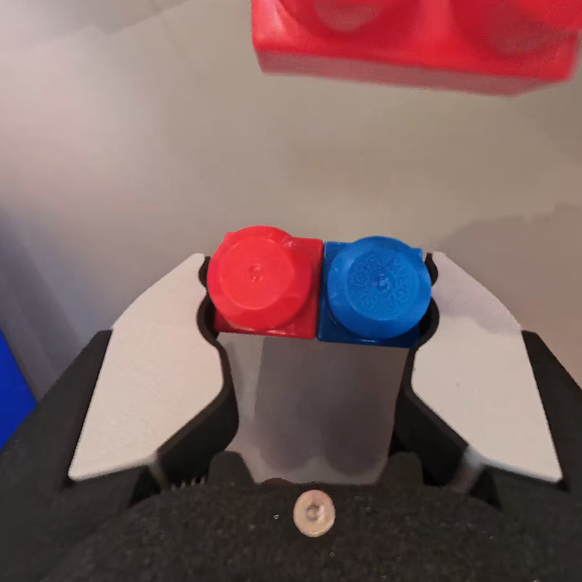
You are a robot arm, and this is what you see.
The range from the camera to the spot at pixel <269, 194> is 8.5 inches.
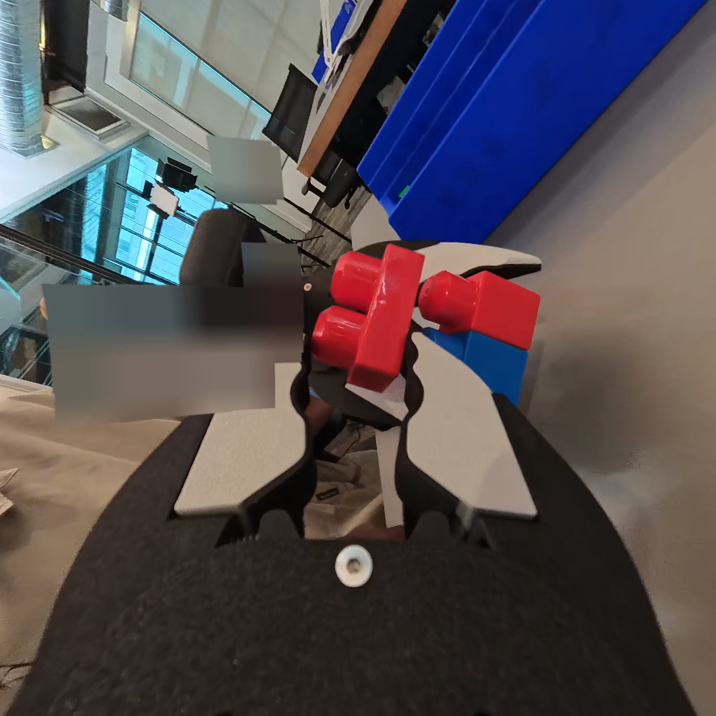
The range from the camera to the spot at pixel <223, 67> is 148.8 inches.
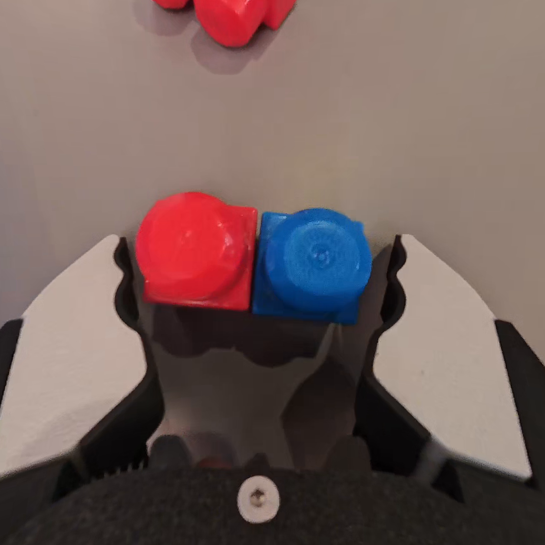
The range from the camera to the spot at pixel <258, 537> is 1.9 inches.
